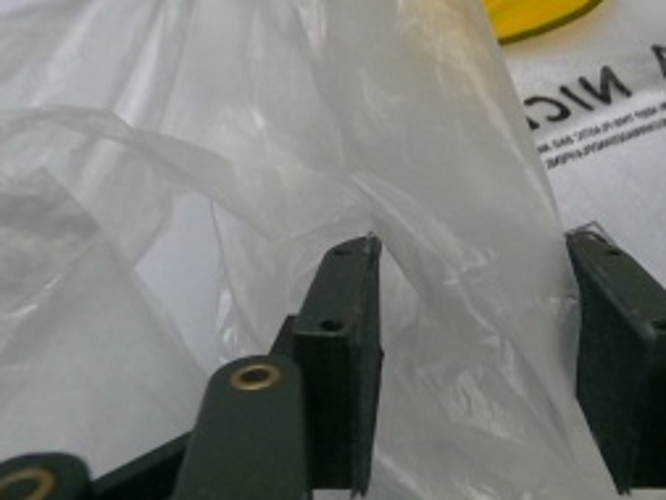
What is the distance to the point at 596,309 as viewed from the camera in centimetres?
8.6

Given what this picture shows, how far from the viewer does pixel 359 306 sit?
3.22 inches

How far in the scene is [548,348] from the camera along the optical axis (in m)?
0.104

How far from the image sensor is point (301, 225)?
0.530 feet

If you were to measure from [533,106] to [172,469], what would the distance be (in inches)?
6.63

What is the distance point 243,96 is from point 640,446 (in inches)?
6.58

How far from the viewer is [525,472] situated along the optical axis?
0.324 feet

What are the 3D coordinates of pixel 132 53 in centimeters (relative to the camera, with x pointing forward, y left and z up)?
(22.6, 7.4, 7.4)

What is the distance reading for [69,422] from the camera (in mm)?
127

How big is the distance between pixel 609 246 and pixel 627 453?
0.130ft

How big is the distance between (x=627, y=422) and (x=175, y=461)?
0.192 feet

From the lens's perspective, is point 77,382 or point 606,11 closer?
point 77,382

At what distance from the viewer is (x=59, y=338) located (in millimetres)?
148

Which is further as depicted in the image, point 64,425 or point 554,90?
point 554,90

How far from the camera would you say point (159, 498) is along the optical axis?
0.220 feet

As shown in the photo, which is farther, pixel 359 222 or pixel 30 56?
pixel 30 56

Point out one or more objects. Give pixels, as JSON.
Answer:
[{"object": "bag film", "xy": [248, 132]}]

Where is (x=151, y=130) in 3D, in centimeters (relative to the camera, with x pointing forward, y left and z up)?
(20.1, 6.0, 4.0)
